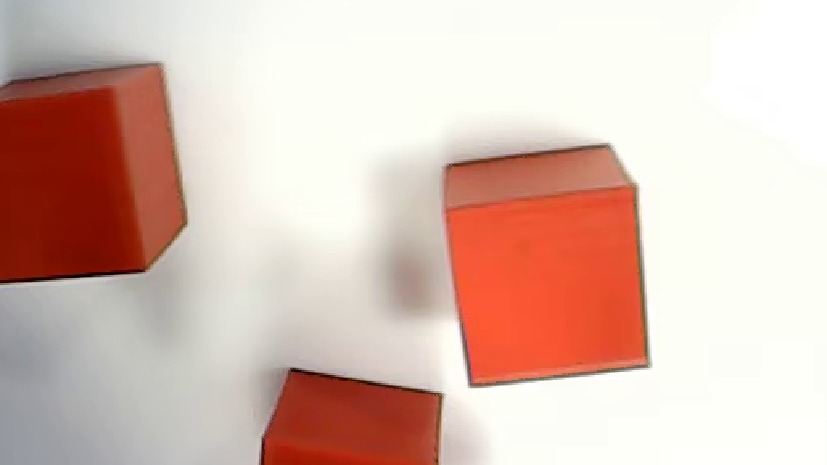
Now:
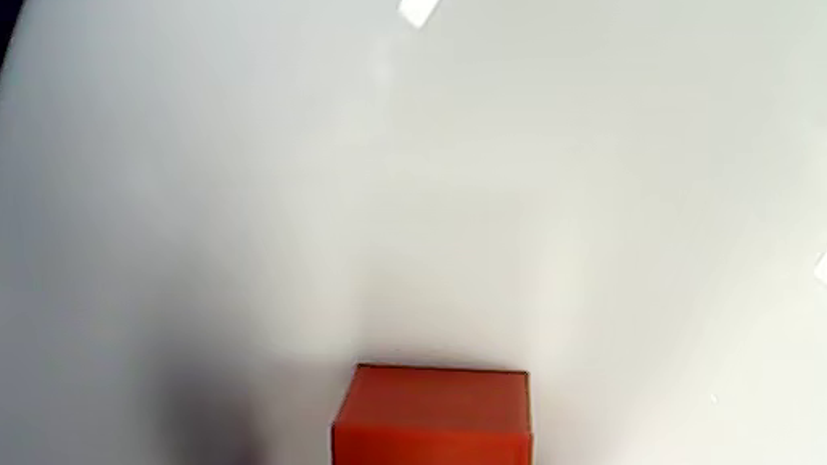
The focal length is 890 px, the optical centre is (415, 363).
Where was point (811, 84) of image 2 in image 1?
out of view
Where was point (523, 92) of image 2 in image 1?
out of view
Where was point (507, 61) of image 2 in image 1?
out of view
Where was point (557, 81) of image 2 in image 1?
out of view
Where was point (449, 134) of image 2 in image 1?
out of view
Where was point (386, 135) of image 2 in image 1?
out of view
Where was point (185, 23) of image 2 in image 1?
out of view
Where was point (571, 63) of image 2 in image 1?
out of view
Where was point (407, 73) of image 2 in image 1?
out of view
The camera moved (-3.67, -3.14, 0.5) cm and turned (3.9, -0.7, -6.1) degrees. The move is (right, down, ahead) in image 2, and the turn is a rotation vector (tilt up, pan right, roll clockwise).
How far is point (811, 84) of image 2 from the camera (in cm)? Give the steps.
Same point in image 1: out of view, so can't triangulate
Depth ≈ 9.7 cm
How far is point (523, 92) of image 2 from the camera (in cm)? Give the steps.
Same point in image 1: out of view, so can't triangulate
Depth ≈ 9.9 cm
